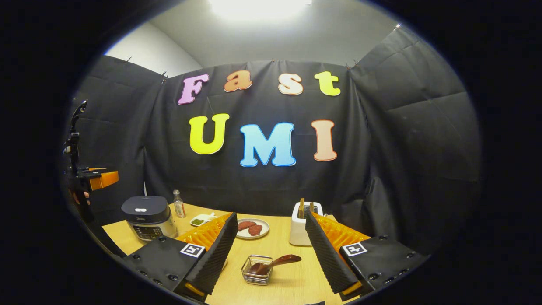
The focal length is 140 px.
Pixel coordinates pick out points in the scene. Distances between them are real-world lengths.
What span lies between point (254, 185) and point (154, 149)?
0.96m

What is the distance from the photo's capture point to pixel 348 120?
88.0cm

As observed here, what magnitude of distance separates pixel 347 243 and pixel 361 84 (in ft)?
4.01

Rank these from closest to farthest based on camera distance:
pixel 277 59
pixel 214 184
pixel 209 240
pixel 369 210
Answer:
pixel 209 240, pixel 369 210, pixel 214 184, pixel 277 59

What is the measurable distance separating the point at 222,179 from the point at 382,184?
1.05 meters

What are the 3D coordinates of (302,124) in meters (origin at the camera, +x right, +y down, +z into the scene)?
(0.212, -0.211, 0.909)

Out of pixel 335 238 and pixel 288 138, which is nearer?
pixel 335 238

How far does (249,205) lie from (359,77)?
1415 mm

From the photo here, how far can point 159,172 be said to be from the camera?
0.90 m

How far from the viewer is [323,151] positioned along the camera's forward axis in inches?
34.49

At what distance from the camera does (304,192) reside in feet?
2.83

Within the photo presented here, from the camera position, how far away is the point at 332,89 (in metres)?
0.94

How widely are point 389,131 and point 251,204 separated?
103.4cm

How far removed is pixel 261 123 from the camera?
3.029 feet

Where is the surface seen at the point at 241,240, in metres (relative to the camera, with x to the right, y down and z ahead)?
(-0.133, 0.440, 0.497)

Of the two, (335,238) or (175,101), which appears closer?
(335,238)

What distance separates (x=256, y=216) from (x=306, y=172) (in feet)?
1.47

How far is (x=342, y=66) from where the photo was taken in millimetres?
987

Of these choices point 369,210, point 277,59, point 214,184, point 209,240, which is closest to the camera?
point 209,240

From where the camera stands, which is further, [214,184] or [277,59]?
[277,59]

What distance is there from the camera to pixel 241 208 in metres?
0.87

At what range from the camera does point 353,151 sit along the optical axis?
2.767 ft

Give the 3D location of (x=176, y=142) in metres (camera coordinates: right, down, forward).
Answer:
(-0.748, -0.094, 0.922)
